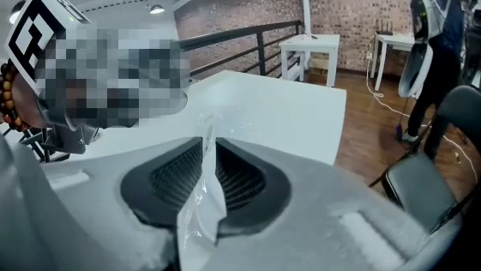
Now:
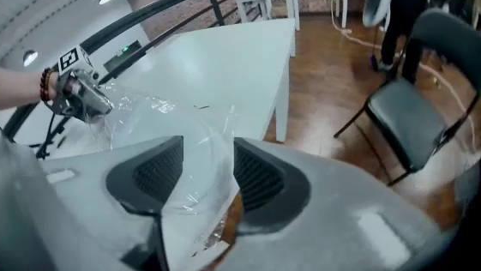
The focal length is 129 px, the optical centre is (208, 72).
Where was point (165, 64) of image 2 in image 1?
[224, 103]
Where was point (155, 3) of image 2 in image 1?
[213, 36]
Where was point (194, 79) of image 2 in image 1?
[262, 129]
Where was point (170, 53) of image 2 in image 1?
[227, 92]
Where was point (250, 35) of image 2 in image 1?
[308, 99]
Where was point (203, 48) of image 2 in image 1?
[264, 99]
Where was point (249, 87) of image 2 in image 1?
[313, 149]
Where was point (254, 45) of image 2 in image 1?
[313, 110]
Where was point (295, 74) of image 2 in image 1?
hidden
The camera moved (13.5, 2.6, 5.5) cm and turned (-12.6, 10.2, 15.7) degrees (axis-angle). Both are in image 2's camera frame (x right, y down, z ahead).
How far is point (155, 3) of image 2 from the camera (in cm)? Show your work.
Match in image 1: (213, 36)
Lens distortion: too large to triangulate
Depth by eye ≈ 78.9 cm
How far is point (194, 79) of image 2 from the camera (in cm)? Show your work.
Match in image 1: (262, 129)
Lens distortion: too large to triangulate
Depth by eye ≈ 28.4 cm
